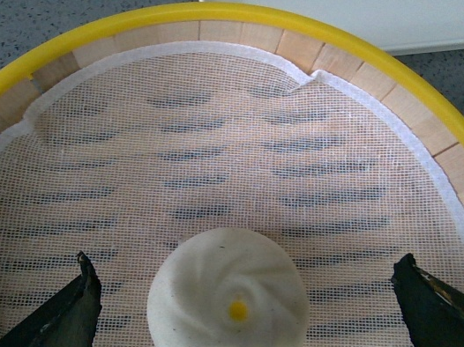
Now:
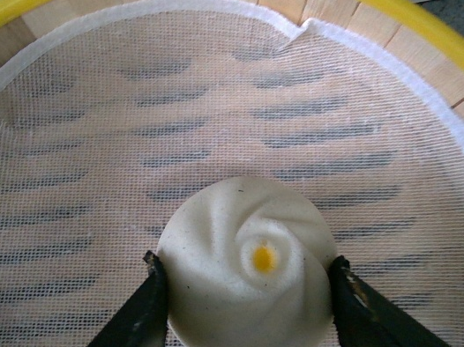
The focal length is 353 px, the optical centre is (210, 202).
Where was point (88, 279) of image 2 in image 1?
[110, 288]
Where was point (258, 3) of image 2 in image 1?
[274, 53]
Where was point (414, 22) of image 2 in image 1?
[405, 83]
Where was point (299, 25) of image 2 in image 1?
[309, 74]
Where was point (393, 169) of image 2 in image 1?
[381, 204]
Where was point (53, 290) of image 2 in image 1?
hidden
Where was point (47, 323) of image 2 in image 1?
hidden
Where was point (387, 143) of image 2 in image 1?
[377, 181]
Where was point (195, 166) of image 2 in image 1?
[210, 191]
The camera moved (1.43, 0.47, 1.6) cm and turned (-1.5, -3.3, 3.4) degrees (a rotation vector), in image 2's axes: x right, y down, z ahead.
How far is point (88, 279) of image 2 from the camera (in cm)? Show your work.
Match in image 1: (110, 288)
Lens distortion: small
Corrected for the turn = (110, 288) rotated by (1.5, 3.3, -3.4) degrees = (137, 282)
Parallax in x = 137 - 88 = 49 px
Pixels from centre = 137 - 210 = -73 px
Depth = (focal length * move right - pixels from centre * move ahead) / parallax = (353 * 1.43 - (-73) * 1.6) / 49 = (504.79 - (-116.8)) / 49 = 621.59 / 49 = 12.7 cm
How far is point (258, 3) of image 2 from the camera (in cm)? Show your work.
Match in image 1: (274, 53)
Lens distortion: small
Corrected for the turn = (274, 53) rotated by (1.5, 3.3, -3.4) degrees = (287, 36)
Parallax in y = 36 - 3 = 33 px
Pixels from centre = 36 - 202 = -166 px
Depth = (focal length * move down - pixels from centre * move ahead) / parallax = (353 * 0.47 - (-166) * 1.6) / 33 = (165.91 - (-265.6)) / 33 = 431.51 / 33 = 13.1 cm
